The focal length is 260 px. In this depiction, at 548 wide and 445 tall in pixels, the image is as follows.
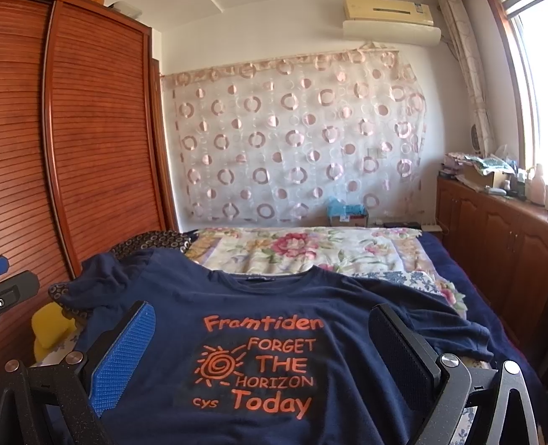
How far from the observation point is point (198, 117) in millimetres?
2114

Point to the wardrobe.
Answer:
(16, 140)

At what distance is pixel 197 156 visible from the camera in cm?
222.2

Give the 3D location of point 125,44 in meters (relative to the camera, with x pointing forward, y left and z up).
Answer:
(0.937, 0.755, 0.942)

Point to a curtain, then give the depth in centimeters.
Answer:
(289, 140), 206.6 centimeters

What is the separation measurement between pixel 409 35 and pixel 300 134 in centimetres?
134.7

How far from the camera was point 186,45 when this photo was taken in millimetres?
1953

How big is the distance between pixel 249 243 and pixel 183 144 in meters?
1.335

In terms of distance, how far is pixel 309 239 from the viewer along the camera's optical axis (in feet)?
4.559

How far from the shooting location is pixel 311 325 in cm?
36.5

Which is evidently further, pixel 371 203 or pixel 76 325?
pixel 371 203

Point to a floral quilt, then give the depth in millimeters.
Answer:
(310, 253), 1229 millimeters

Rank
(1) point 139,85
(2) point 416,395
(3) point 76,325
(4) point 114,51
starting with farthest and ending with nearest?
1. (1) point 139,85
2. (4) point 114,51
3. (3) point 76,325
4. (2) point 416,395

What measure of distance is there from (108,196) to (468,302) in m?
1.514

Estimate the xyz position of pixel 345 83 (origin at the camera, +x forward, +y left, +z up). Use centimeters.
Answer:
(184.1, -59.5, 113.7)

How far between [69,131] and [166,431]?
1.036 m

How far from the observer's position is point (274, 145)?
2.098 m

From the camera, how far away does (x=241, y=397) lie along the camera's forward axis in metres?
0.244

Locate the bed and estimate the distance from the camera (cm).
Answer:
[456, 282], 83.3 cm

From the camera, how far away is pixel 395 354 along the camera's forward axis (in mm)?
80

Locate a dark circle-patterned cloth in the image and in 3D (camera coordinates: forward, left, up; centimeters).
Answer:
(154, 240), at (54.0, 27.0, -4.0)

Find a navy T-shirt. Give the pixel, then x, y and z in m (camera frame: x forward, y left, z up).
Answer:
(268,433), at (0.191, 0.003, -0.207)

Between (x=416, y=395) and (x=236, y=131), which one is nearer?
(x=416, y=395)
